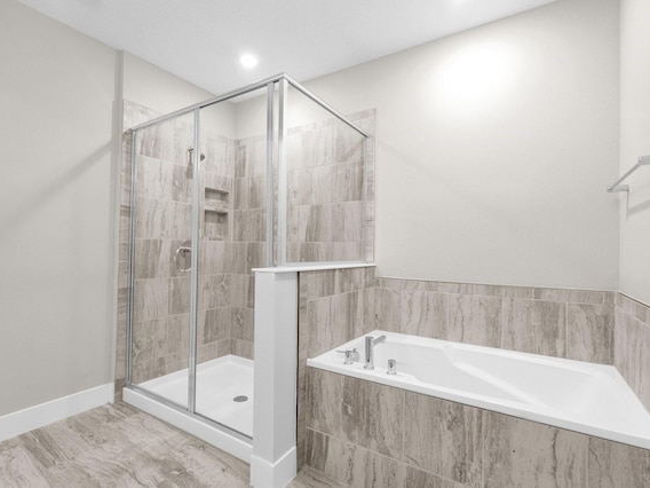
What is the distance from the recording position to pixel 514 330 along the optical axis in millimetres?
2022

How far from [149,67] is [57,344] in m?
2.18

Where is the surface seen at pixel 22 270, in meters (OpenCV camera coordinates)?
(-1.86, 0.17, 2.10)

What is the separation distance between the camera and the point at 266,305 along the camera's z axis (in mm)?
1653

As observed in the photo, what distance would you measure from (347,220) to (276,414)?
1.39 m

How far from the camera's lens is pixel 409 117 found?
2446 mm

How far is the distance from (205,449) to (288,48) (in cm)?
273

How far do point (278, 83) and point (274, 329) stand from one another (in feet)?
4.31

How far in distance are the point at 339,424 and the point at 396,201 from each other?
155cm

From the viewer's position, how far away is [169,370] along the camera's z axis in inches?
97.0

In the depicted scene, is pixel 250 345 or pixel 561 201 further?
pixel 250 345

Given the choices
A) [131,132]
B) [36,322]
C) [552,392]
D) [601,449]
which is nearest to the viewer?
[601,449]

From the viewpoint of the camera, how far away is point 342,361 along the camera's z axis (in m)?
1.87

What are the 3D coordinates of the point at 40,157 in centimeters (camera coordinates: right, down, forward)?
(-182, -55, 218)

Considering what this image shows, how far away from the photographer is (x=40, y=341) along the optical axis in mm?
2176

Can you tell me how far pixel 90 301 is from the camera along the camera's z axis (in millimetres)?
2434

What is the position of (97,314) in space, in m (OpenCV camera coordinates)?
(-1.65, 0.51, 2.47)

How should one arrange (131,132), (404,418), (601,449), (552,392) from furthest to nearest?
(131,132), (552,392), (404,418), (601,449)

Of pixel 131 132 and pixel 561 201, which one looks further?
pixel 131 132

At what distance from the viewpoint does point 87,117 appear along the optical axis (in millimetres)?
2417

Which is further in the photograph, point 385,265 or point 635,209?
point 385,265

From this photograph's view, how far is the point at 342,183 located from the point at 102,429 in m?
2.27

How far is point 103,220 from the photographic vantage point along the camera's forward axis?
2.51m
